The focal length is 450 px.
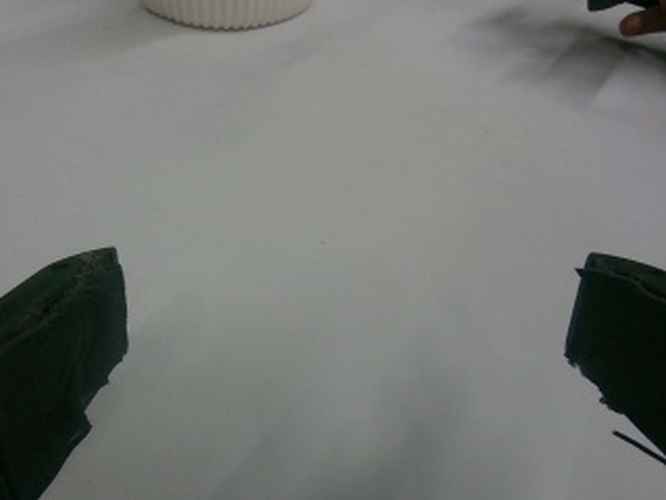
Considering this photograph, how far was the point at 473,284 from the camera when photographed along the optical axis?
19.0 cm

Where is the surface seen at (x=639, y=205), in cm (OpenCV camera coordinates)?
(16.3, -2.4, 24.9)

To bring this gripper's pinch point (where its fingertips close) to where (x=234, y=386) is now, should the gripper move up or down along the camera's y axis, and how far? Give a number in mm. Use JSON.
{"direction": "down", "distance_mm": 37}

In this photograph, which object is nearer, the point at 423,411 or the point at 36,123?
the point at 423,411

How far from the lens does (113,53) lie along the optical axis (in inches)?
10.78

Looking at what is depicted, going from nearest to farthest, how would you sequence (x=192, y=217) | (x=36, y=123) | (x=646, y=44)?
(x=192, y=217), (x=36, y=123), (x=646, y=44)

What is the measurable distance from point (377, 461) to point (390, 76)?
25.0cm

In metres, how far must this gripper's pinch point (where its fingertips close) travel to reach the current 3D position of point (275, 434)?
0.058

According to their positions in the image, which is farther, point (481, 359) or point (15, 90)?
point (15, 90)

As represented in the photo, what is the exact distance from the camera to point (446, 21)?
38.9 centimetres

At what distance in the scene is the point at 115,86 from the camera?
24.8cm

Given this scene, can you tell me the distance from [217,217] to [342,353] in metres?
0.080

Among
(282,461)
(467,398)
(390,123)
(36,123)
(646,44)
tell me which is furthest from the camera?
(646,44)

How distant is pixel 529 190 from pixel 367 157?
3.41 inches

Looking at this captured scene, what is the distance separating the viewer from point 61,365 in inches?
2.65

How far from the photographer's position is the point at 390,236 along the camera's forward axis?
0.202 m

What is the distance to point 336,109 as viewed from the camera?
267 millimetres

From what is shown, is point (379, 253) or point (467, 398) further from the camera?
point (379, 253)

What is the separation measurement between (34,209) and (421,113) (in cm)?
21.5

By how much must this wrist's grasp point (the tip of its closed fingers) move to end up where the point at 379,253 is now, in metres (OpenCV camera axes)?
(0.017, -0.005, 0.081)

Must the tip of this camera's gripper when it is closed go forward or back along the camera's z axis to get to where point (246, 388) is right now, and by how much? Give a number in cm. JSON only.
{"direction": "forward", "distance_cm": 3.0}

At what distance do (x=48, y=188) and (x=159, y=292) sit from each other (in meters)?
0.078

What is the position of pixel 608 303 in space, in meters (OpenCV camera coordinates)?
(0.046, 0.009, 0.079)

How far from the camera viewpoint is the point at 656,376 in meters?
0.072

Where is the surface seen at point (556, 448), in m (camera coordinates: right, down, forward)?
(0.071, 0.063, 0.148)

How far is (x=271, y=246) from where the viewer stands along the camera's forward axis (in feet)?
0.610

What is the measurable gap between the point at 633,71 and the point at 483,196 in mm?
246
